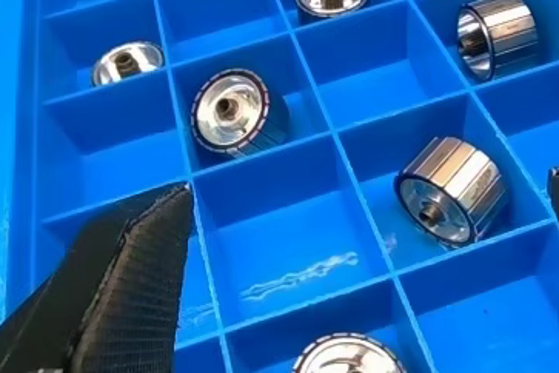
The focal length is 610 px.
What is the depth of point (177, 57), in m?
0.285
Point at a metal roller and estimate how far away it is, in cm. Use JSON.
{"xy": [453, 191], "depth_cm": 19.5}
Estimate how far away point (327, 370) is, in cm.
16.8
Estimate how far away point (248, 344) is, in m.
0.176
